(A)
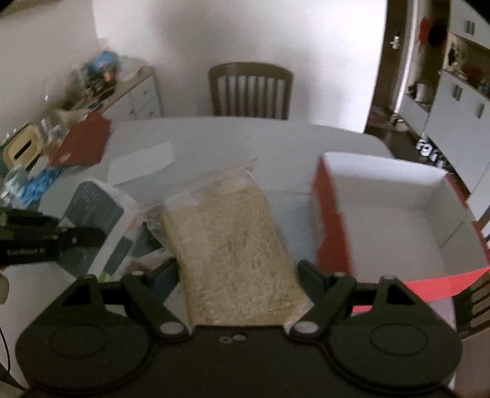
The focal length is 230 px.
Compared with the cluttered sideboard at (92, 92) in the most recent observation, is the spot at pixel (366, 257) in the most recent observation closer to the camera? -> Yes.
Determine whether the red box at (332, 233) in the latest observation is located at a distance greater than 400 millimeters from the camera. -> No.
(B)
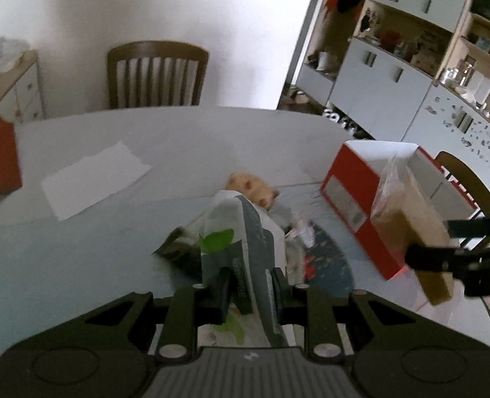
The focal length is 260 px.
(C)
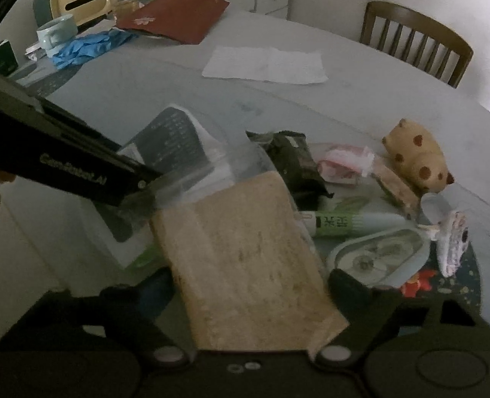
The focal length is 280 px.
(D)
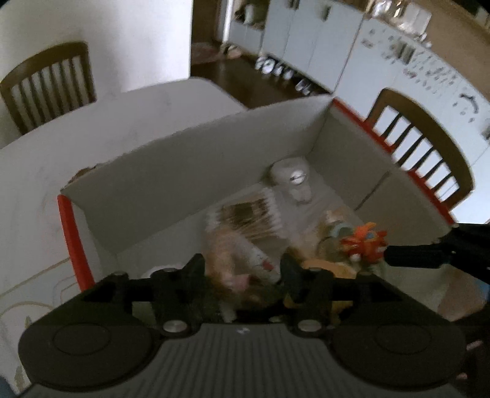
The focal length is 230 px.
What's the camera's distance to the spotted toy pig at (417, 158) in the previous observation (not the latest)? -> Estimated at 221 millimeters.
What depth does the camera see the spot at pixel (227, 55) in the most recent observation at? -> That's 2235 millimeters.
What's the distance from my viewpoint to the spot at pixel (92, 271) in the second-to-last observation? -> Around 184 millimeters.
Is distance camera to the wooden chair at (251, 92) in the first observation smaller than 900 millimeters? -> No.
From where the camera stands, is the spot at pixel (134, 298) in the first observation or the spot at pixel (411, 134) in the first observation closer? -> Going with the spot at pixel (134, 298) in the first observation.
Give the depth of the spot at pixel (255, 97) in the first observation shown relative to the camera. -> Depth: 1180 millimeters.
